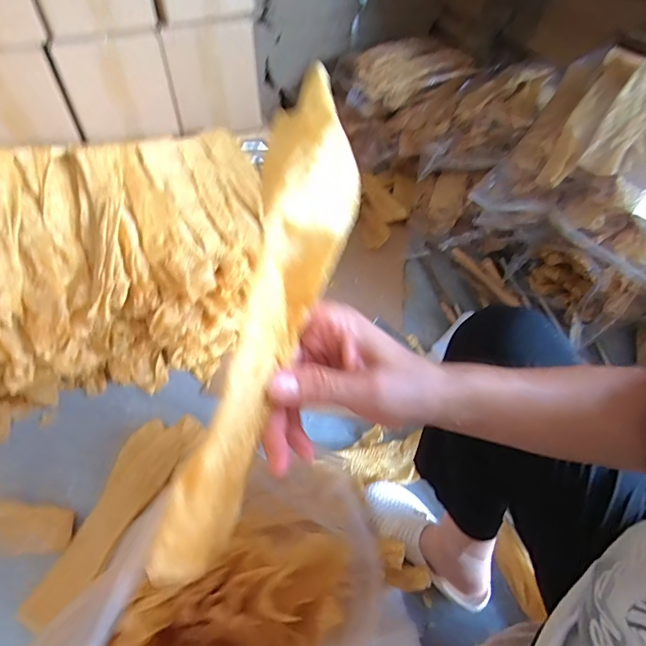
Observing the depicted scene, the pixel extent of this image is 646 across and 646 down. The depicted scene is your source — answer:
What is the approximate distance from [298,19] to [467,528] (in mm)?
1498

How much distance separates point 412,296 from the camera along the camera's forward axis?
1094 millimetres

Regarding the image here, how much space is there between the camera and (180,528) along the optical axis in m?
0.169

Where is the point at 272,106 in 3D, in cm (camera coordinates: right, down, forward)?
(-17.9, -77.6, 152.5)

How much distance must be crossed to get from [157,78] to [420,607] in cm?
114.2

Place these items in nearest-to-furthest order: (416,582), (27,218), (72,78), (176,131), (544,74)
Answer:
(416,582), (27,218), (72,78), (176,131), (544,74)

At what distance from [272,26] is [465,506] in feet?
4.816

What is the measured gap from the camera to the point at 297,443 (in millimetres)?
242

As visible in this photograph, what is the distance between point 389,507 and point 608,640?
481 mm

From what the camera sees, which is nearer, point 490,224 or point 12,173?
point 12,173

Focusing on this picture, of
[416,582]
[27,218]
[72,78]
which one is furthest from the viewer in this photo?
[72,78]

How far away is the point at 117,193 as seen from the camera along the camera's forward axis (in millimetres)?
823

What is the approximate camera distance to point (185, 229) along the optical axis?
841mm

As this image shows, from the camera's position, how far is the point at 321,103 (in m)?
0.166

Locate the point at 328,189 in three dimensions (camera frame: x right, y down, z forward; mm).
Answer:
(2, -56, 178)

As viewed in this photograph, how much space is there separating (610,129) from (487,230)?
334mm

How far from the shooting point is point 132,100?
94.2cm

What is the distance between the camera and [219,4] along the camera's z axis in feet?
2.989

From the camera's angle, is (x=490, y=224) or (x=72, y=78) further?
(x=490, y=224)

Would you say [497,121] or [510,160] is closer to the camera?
[510,160]

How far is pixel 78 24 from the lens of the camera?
81.3 centimetres

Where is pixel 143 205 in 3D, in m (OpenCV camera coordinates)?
(-0.355, -0.231, 0.842)

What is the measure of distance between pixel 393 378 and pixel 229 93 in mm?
1022
